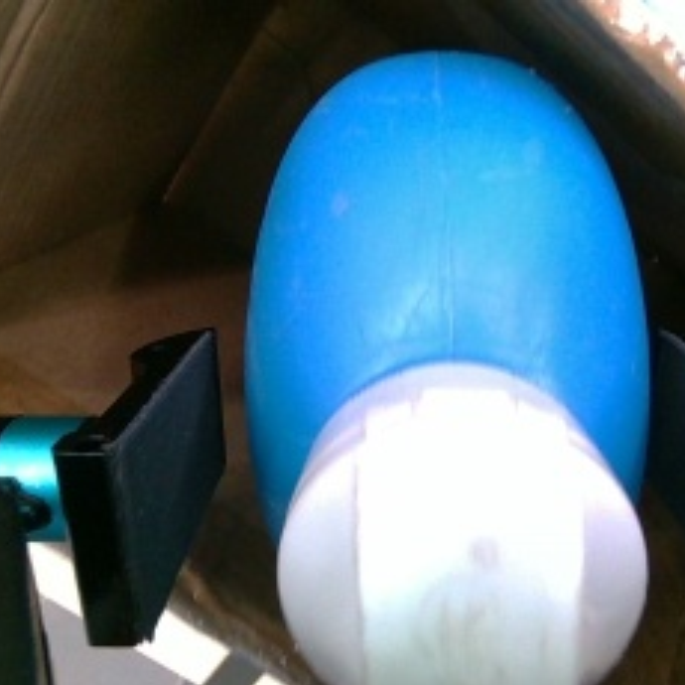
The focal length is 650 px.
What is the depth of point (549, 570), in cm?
4.3
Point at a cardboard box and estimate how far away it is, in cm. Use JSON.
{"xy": [13, 156], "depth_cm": 10.0}
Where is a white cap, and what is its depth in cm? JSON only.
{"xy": [466, 552], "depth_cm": 4.3}
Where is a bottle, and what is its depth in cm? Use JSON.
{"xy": [448, 352], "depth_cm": 5.8}
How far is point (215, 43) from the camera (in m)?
0.176
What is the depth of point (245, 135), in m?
0.226
